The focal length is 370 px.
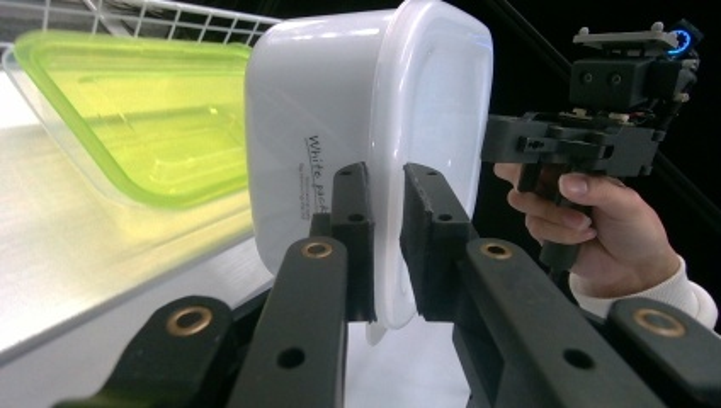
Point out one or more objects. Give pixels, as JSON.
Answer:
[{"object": "green-lidded tub", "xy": [136, 119]}]

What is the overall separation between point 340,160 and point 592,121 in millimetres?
198

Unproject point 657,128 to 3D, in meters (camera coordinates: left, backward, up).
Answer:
(-0.211, -0.260, 0.054)

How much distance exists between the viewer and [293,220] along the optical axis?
0.172 meters

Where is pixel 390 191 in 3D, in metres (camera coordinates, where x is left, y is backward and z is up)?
(-0.010, -0.123, 0.004)

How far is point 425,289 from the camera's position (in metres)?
0.086

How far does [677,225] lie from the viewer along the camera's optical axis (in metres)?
1.003

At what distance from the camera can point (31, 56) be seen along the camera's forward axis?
166 millimetres

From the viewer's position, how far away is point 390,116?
11.6cm

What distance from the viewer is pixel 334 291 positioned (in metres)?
0.063

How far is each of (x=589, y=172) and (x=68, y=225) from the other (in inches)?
11.27

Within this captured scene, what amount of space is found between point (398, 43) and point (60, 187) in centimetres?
17.8

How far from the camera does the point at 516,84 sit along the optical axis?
3.627ft

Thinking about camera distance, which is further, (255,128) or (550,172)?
(550,172)

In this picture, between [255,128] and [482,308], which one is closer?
[482,308]

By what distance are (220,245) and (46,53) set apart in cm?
12.4

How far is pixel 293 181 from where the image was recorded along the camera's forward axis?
0.536 feet

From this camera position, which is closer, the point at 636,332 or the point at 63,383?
the point at 636,332
